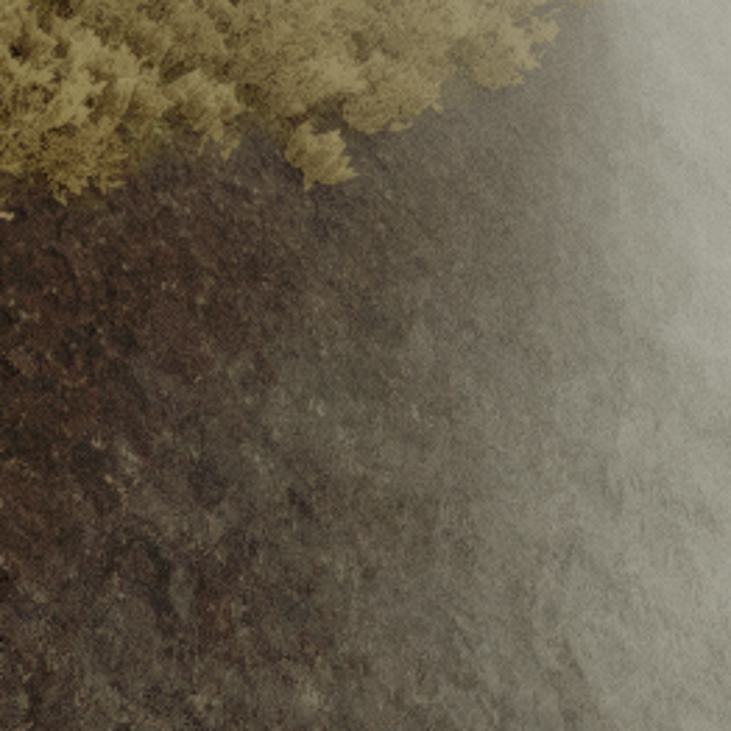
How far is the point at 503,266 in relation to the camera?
8.68m

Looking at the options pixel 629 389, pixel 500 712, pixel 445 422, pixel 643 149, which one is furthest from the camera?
pixel 643 149

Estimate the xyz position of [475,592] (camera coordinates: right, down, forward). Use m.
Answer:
(0.66, 1.48, 6.46)

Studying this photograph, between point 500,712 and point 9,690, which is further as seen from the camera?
point 500,712

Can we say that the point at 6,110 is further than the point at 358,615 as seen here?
No

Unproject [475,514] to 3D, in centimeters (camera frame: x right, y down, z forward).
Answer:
(71, 102, 681)

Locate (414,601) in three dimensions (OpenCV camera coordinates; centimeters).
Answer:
(24, 145, 597)

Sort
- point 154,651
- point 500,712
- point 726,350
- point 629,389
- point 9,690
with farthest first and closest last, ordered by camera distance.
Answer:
1. point 726,350
2. point 629,389
3. point 500,712
4. point 154,651
5. point 9,690

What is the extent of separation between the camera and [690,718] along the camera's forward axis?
7725 mm

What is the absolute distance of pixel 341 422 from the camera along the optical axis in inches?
242

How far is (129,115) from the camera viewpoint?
5.75 meters

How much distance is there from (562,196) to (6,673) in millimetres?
8105

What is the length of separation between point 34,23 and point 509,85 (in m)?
6.75

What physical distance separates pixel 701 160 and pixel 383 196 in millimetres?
8601

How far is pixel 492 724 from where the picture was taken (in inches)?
239

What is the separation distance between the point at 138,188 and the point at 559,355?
4.55 metres

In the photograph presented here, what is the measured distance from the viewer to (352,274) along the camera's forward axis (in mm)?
6923

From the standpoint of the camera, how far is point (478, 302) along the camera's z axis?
26.5 feet

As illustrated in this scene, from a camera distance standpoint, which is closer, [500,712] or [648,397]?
[500,712]

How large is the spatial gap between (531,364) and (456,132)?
253 centimetres

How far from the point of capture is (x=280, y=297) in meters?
6.20

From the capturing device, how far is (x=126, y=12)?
590cm

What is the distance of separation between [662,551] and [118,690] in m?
5.60
